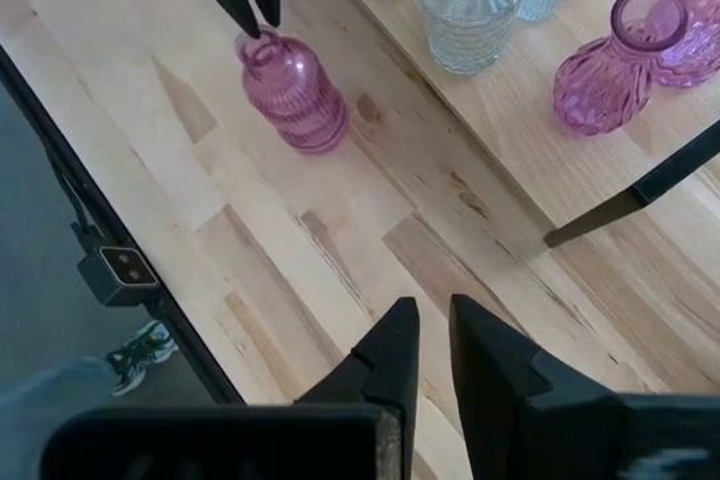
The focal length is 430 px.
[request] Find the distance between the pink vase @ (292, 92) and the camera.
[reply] About 30.1 cm from the camera.
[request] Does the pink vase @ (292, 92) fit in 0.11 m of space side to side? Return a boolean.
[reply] true
